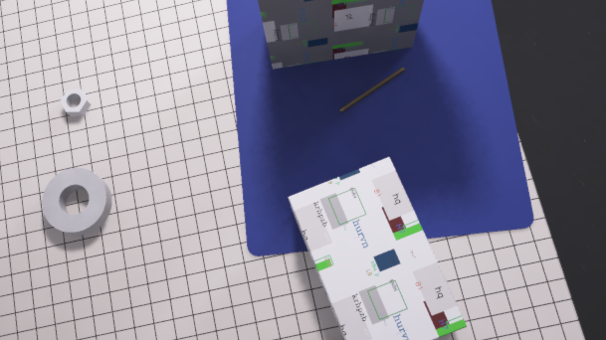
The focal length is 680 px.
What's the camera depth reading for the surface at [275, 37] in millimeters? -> 658 mm.
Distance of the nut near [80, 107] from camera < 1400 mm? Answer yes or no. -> Yes.
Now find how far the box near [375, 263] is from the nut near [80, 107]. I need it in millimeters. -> 354 mm.
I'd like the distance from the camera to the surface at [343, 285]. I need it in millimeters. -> 599 mm.
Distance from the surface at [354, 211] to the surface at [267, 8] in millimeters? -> 197 mm.
